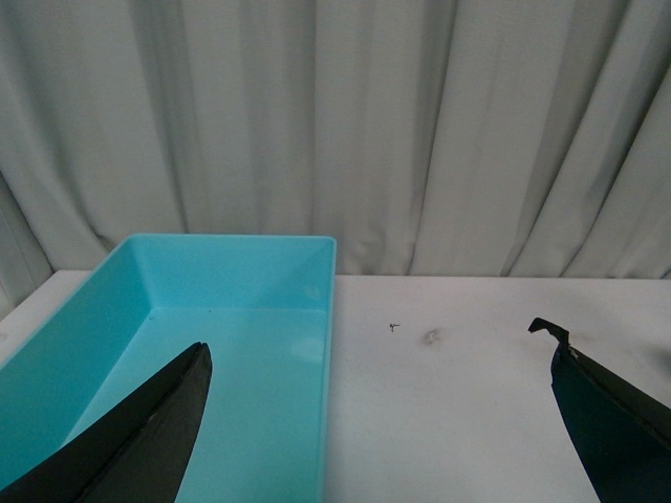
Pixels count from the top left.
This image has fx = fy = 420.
> Is the turquoise bin at x=226, y=346 more in the foreground than the point at x=444, y=259? True or false?
True
> Find the depth of the point at x=512, y=77. Use inches. Round it.
About 17in
> Figure out whether the point at x=503, y=341 or the point at x=457, y=464 is nearer the camera.
The point at x=457, y=464
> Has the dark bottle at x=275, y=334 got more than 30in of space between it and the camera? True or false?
Not in view
